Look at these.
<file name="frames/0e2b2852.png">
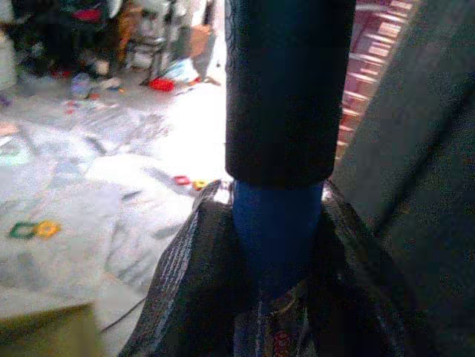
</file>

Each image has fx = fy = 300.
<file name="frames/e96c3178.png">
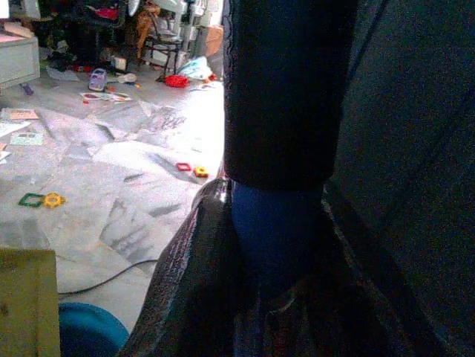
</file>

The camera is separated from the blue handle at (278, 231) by 6 centimeters.
